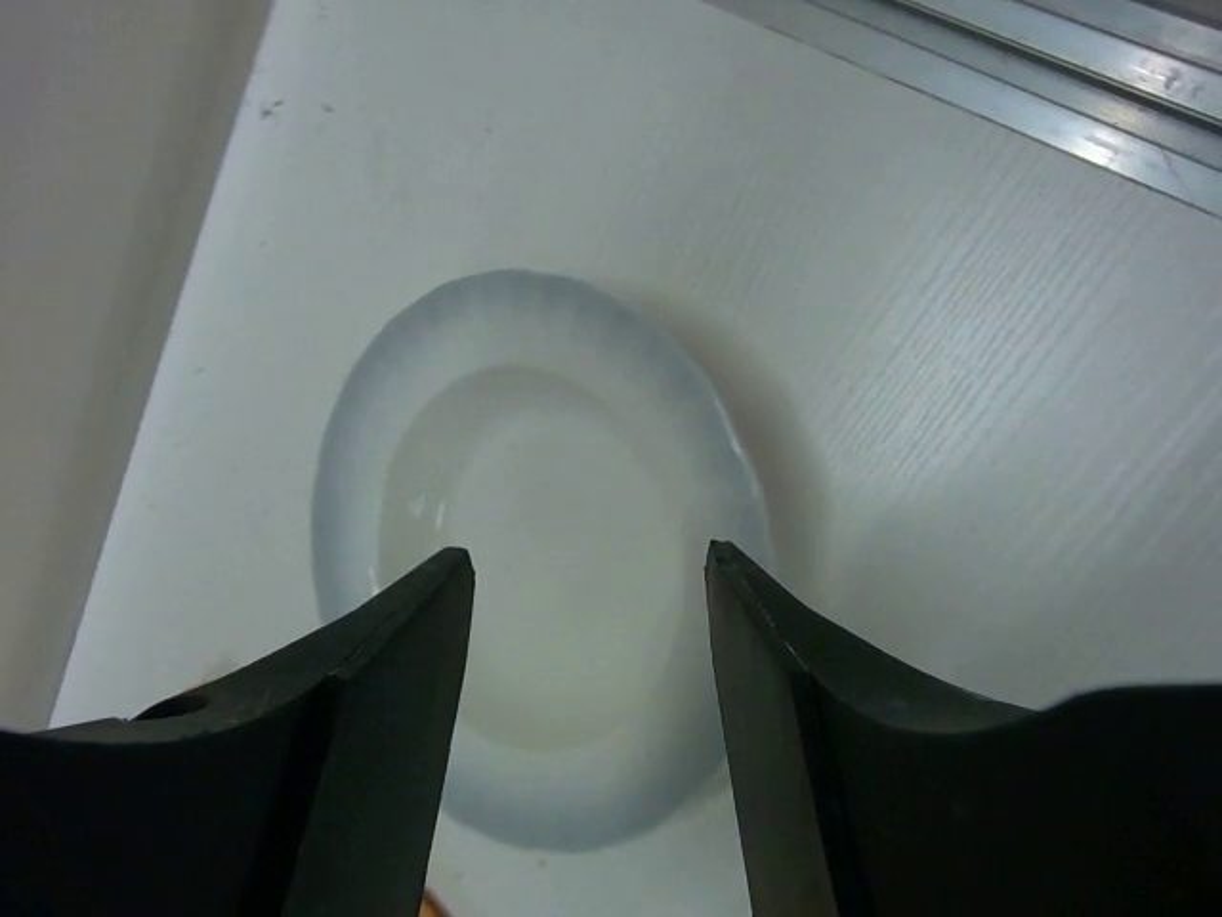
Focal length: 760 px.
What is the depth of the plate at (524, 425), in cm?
28.1
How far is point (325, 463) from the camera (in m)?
0.32
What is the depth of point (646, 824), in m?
0.25
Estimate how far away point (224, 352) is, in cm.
37.6
